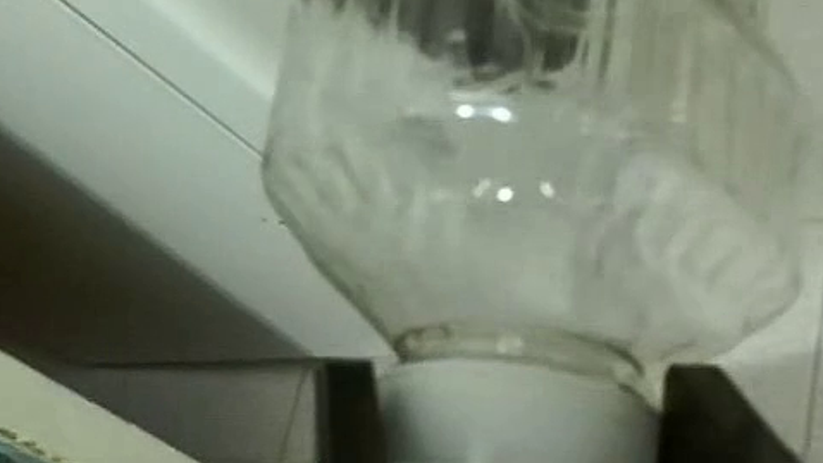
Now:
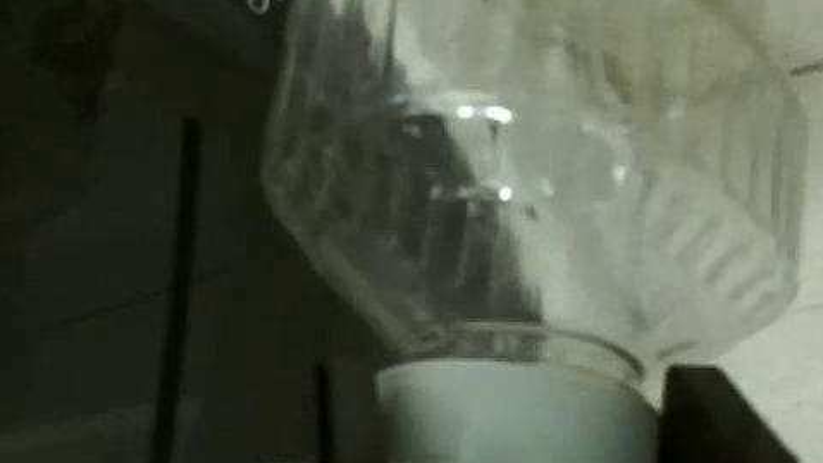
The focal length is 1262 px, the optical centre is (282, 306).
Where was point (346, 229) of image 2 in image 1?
moved
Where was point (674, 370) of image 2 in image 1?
on the gripper
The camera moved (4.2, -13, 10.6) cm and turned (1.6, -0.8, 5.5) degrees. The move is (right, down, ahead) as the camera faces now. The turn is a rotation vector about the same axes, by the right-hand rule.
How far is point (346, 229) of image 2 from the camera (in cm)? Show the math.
Match in image 1: it moved, so can't triangulate
Depth by eye ≈ 16.7 cm
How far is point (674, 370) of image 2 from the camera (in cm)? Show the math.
Match in image 1: it moves with the camera, so can't triangulate
Depth by eye ≈ 16.2 cm
